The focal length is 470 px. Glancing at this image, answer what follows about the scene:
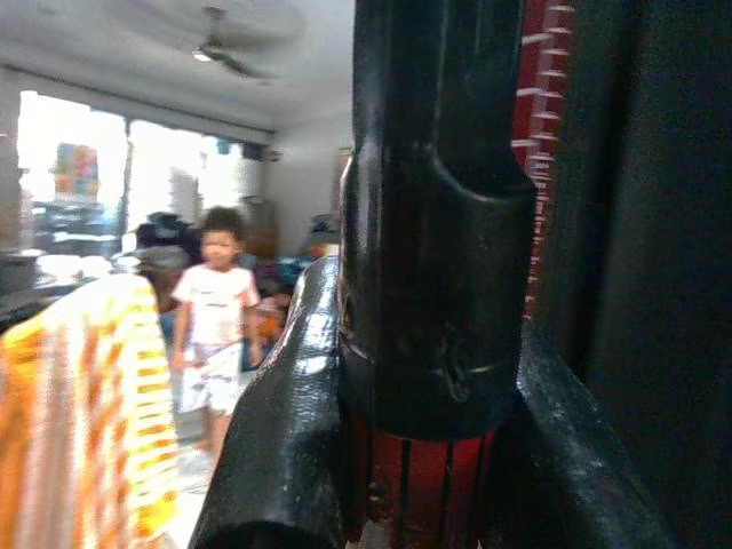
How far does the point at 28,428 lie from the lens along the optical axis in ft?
2.09

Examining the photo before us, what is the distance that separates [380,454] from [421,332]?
0.72 inches

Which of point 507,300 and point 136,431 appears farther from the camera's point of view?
point 136,431

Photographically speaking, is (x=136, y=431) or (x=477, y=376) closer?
(x=477, y=376)

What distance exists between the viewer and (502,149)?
61mm

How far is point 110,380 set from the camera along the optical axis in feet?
2.38

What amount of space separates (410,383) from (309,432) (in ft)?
0.04

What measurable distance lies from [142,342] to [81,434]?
18.0cm

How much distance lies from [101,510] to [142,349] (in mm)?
251

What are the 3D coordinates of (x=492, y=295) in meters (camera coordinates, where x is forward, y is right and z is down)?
(0.055, 0.015, 0.003)

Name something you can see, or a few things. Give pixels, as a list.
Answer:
- white shirt [215,315]

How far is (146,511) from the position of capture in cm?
83.9

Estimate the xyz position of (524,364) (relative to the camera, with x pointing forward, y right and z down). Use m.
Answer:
(0.066, 0.022, 0.013)

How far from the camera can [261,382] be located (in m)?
0.06

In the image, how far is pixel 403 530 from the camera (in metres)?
0.07

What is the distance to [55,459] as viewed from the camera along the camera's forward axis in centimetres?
64.6

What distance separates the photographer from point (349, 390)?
0.06 m
